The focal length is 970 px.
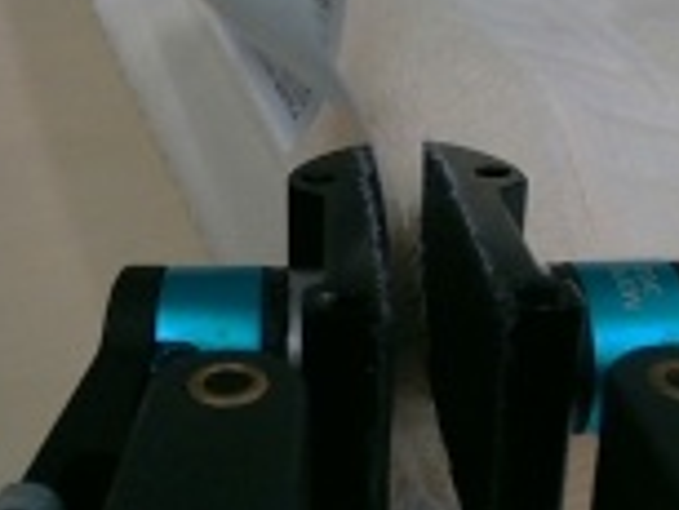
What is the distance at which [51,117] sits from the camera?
0.227m

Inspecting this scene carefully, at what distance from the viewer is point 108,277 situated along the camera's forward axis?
0.669ft

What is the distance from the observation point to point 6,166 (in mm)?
219

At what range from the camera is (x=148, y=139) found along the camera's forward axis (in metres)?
0.223

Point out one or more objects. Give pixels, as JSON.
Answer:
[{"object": "white care label", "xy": [281, 15]}]

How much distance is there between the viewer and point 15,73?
23.4cm

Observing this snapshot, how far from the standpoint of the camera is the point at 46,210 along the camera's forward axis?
0.212 meters

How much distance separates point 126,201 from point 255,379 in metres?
0.150

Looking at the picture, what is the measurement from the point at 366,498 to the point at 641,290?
0.096 feet

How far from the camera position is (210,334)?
81mm

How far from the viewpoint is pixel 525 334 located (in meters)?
0.078

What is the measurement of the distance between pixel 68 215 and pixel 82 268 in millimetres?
15

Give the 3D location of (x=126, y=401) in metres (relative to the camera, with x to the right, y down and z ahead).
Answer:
(-0.017, 0.012, 0.077)

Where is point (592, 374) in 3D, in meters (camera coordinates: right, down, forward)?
(0.021, 0.010, 0.081)
